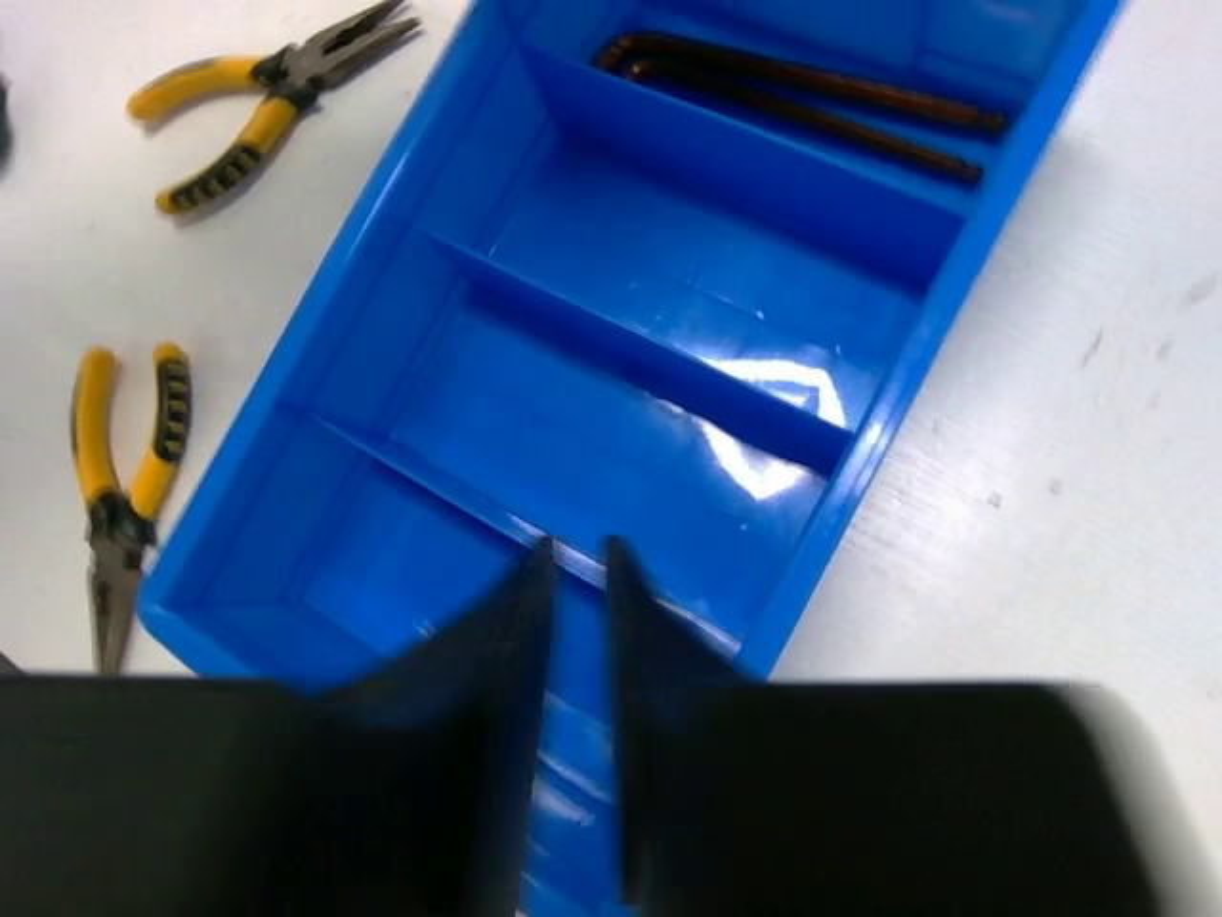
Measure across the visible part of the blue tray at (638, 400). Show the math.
Real span ≈ 19.5 cm
Edges: (359, 199), (868, 482)
Span in the image = √((868 - 359)² + (482 - 199)²) = 582 px
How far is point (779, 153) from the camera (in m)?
0.267
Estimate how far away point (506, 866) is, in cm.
7.4
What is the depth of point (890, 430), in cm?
21.4
